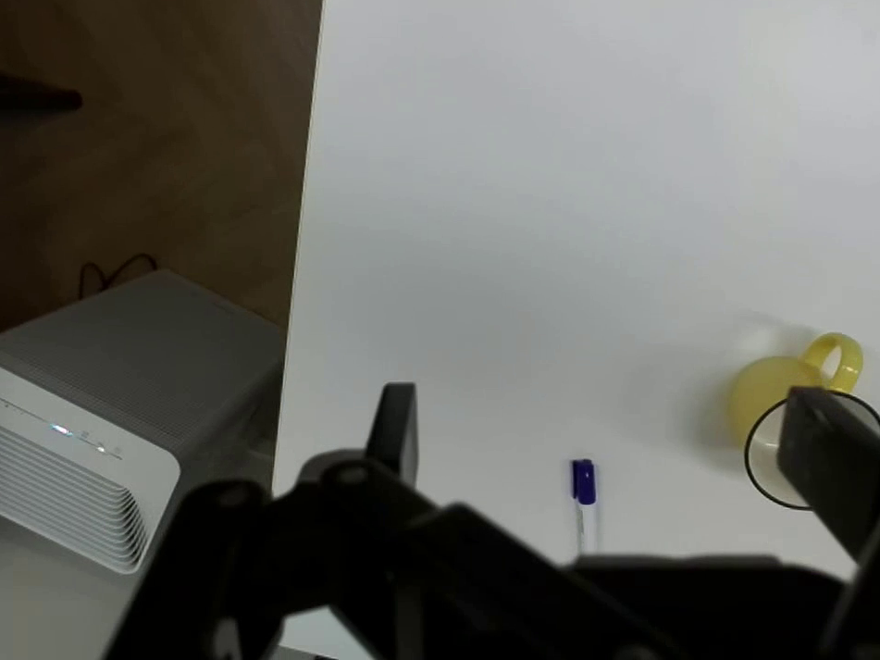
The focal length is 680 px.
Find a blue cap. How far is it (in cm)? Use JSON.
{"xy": [580, 466], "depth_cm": 59.2}
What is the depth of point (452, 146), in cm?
53.0
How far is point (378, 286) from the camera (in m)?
0.57
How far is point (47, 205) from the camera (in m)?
1.36
